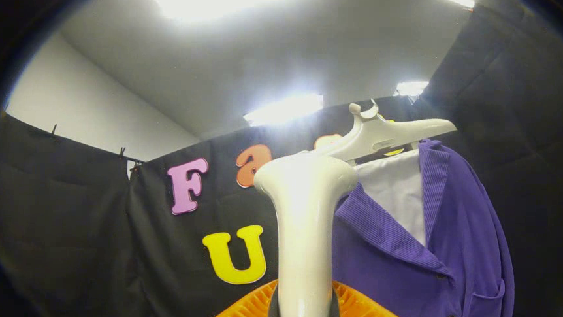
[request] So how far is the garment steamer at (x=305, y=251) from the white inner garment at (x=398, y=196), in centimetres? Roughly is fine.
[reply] 29 cm.
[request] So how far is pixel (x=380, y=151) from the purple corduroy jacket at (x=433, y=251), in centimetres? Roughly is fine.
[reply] 23 cm.
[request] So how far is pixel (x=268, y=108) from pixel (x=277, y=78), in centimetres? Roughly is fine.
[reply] 71 cm.
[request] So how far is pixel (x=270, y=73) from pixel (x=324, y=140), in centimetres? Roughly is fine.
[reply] 169 cm.
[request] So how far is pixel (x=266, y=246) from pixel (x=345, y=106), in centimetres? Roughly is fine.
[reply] 101 cm.
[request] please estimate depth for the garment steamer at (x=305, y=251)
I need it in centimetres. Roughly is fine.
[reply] 11 cm.
